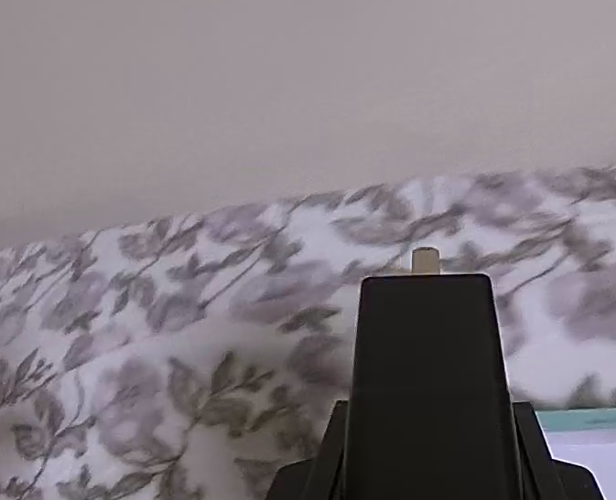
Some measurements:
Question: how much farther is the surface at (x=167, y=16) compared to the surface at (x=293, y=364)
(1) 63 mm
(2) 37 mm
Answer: 1

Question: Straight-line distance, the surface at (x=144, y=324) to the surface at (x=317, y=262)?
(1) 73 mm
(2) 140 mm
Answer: 2

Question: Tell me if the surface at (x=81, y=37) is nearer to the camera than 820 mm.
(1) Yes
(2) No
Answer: 1

